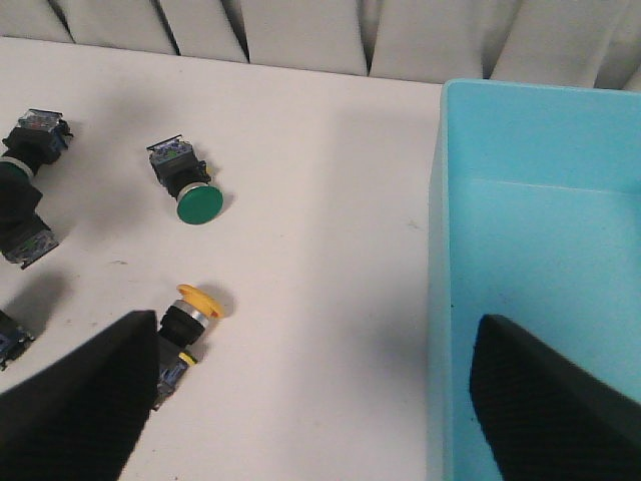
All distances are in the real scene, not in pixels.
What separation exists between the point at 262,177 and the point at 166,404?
0.20 metres

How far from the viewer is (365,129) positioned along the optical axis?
47.5cm

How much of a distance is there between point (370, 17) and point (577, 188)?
0.24 m

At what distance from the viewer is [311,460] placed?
12.48 inches

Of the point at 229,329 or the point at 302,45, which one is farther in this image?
the point at 302,45

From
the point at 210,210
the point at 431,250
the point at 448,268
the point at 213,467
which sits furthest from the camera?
the point at 210,210

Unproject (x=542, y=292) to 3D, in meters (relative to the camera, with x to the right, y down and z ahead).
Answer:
(0.169, 0.047, 0.373)

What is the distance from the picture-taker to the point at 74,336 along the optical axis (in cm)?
36.2

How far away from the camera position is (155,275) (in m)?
0.39

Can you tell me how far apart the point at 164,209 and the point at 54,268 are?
9.5 centimetres

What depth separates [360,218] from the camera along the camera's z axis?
0.42 m

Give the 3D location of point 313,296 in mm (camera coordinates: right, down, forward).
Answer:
(-3, 52, 379)

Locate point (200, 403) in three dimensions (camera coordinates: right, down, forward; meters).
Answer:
(-0.079, 0.118, 0.336)

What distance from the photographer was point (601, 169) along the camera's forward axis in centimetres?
40.2

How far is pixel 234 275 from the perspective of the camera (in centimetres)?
39.0

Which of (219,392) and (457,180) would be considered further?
(457,180)

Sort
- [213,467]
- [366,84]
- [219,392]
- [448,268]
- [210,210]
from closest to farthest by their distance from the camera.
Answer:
[448,268] < [213,467] < [219,392] < [210,210] < [366,84]

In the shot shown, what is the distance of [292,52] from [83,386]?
18.51 inches

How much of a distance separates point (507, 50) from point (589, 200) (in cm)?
15.3

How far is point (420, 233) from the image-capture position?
0.41 m

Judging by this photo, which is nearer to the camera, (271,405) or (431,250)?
(271,405)

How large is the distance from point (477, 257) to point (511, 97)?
121mm

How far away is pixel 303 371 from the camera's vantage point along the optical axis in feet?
1.14
